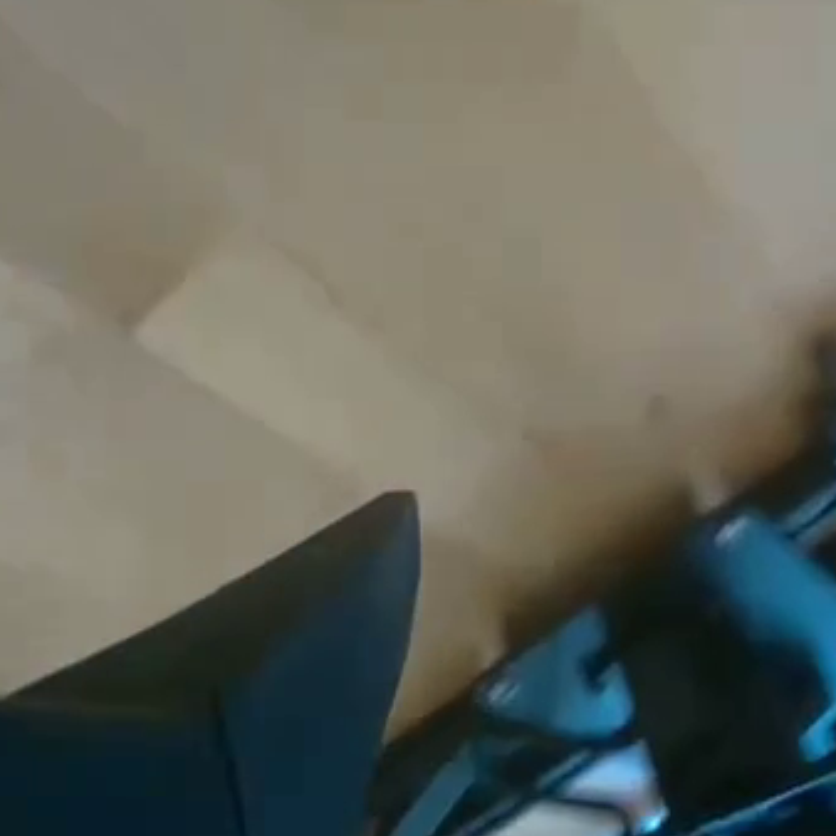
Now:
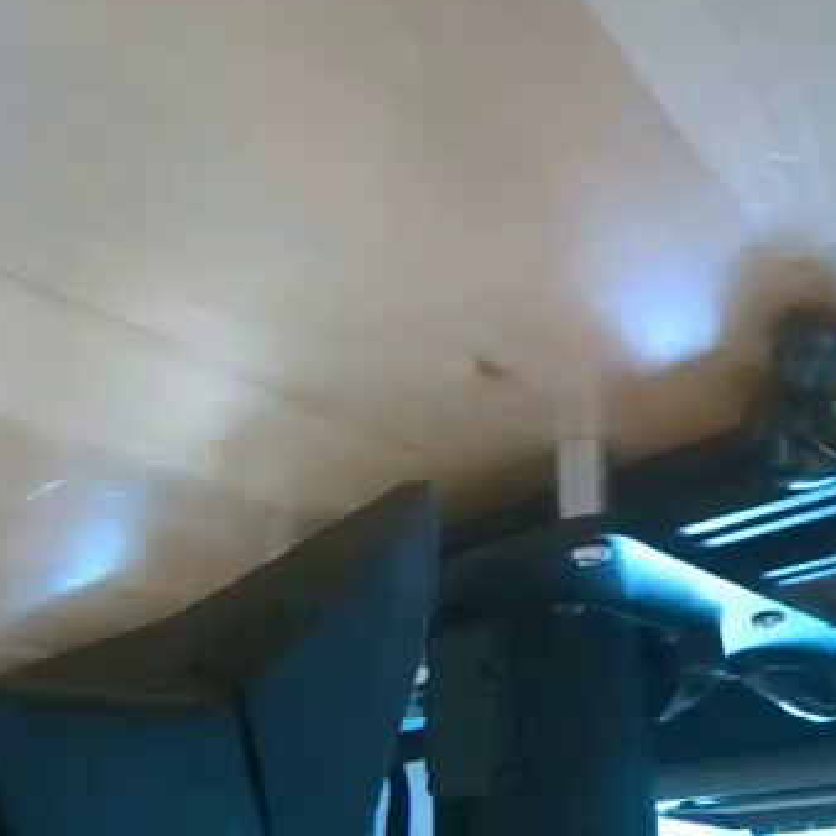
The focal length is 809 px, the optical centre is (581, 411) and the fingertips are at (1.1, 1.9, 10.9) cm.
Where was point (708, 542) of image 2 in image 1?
[800, 537]
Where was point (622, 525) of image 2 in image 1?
[744, 511]
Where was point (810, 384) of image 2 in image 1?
out of view
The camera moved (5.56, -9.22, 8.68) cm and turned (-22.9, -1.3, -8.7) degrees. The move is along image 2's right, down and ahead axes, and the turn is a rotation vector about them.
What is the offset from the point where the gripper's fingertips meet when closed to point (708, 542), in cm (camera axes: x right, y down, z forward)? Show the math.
Same point in image 1: (800, 537)
Lens distortion: small
Without the rotation = (800, 537) rotated by (22.9, 1.3, 8.7) degrees = (825, 244)
Shift in y = 244 - 542 = -298 px
Pixels from centre = 244 - 411 = -167 px
Depth = (focal length × move down - pixels from centre × move ahead) / shift = (809 × (-9.22) - (-167) × 8.68) / (-298) = (-7458.98 - (-1449.56)) / (-298) = -6009.42 / (-298) = 20.2 cm
Right of the camera = (x - centre x) × depth / focal length = (708 - 581) × 20.2 / 809 = 3.2 cm
Down from the camera = (y - centre y) × depth / focal length = (542 - 411) × 20.2 / 809 = 3.3 cm
From the fingertips = (right, down, depth) - fingertips = (3.2, 3.3, 20.2) - (1.1, 1.9, 10.9) = (2.1, 1.4, 9.3) cm
Would the fingertips close on that exact spot? no
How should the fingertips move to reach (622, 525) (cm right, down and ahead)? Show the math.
Same point in image 1: (744, 511)
Lens distortion: small
Without the rotation = (744, 511) rotated by (22.9, 1.3, 8.7) degrees = (775, 209)
Shift in y = 209 - 525 = -316 px
Pixels from centre = 209 - 411 = -202 px
Depth = (focal length × move down - pixels from centre × move ahead) / shift = (809 × (-9.22) - (-202) × 8.68) / (-316) = (-7458.98 - (-1753.36)) / (-316) = -5705.62 / (-316) = 18.1 cm
Right of the camera = (x - centre x) × depth / focal length = (622 - 581) × 18.1 / 809 = 0.9 cm
Down from the camera = (y - centre y) × depth / focal length = (525 - 411) × 18.1 / 809 = 2.6 cm
From the fingertips = (right, down, depth) - fingertips = (0.9, 2.6, 18.1) - (1.1, 1.9, 10.9) = (-0.2, 0.7, 7.2) cm
Would the fingertips close on that exact spot? no
